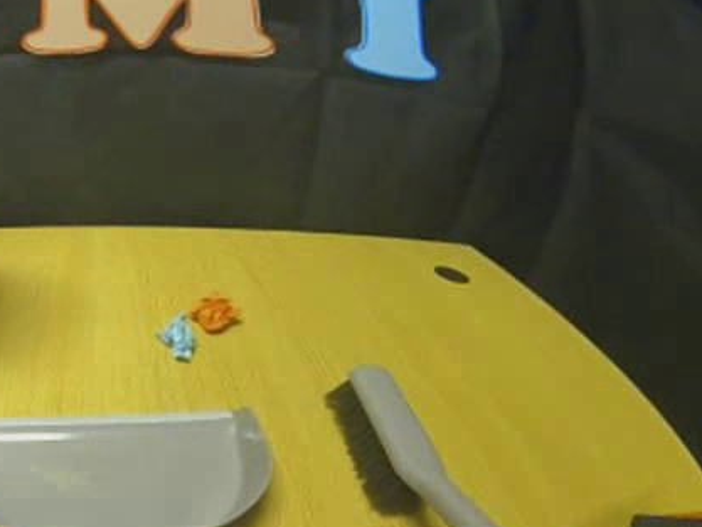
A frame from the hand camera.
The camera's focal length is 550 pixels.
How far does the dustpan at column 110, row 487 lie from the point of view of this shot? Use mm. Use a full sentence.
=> The distance between the lens and the dustpan at column 110, row 487 is 289 millimeters.
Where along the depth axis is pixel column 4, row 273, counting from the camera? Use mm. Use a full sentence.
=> From where the picture was taken, pixel column 4, row 273 is about 546 millimeters away.
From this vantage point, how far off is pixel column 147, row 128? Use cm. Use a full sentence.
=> Relative to the camera, pixel column 147, row 128 sits at a depth of 70.2 centimeters.
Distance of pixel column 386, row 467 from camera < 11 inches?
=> no
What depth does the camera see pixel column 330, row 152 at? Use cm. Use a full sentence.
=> The distance between the lens and pixel column 330, row 152 is 84.7 centimeters.
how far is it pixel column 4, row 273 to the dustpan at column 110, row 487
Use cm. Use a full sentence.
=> Pixel column 4, row 273 and the dustpan at column 110, row 487 sit about 40.1 centimeters from each other.
